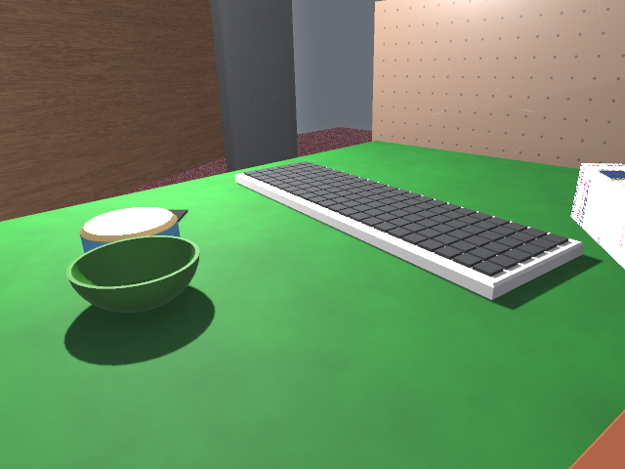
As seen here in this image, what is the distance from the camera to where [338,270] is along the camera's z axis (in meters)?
0.381

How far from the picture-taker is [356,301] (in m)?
0.332

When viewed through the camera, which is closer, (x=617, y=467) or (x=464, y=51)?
(x=617, y=467)

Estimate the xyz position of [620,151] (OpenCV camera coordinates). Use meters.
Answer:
(0.443, -0.119, 0.637)

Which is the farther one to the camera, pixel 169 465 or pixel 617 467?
pixel 169 465

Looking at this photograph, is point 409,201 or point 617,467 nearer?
point 617,467

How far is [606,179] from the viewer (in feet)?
1.328

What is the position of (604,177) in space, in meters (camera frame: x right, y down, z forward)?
(0.270, -0.053, 0.411)

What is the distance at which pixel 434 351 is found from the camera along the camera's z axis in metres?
0.274

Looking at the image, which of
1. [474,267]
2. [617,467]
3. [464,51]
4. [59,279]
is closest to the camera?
[617,467]

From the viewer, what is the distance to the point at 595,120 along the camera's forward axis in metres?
0.650

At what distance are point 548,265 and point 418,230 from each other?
0.112 metres

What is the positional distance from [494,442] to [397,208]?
0.300m

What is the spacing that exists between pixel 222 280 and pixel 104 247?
0.318 feet

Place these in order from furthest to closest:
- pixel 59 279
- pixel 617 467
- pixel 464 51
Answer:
pixel 464 51 → pixel 59 279 → pixel 617 467

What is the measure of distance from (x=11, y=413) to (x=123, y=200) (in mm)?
395

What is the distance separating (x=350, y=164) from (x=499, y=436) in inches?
22.93

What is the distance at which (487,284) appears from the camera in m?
0.325

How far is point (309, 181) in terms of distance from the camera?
0.593 m

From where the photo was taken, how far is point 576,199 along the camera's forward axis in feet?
1.547

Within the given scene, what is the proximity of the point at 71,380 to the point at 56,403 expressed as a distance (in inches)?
0.71

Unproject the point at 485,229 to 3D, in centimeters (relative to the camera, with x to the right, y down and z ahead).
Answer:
(16.3, -0.5, 41.6)

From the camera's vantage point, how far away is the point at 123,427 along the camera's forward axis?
0.223 meters
